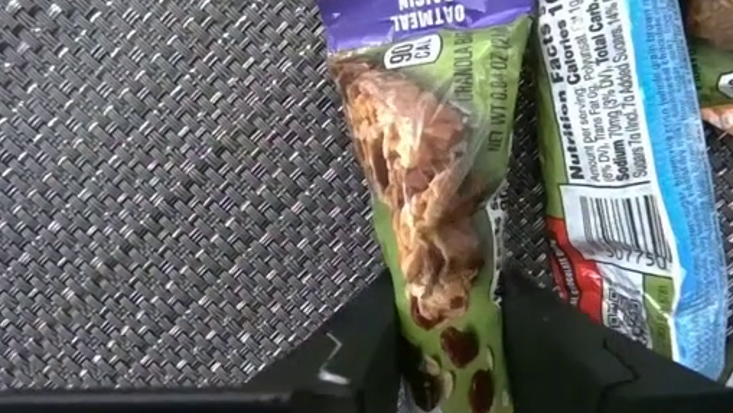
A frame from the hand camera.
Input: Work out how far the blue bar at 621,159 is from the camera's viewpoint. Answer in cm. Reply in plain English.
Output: Estimated at 7.3 centimeters.
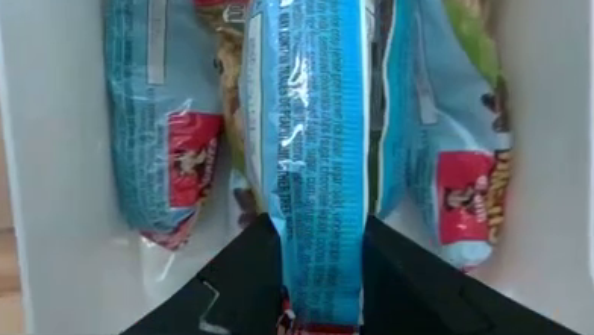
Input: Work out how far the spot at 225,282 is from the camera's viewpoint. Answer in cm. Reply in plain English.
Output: Estimated at 7.3 centimeters.
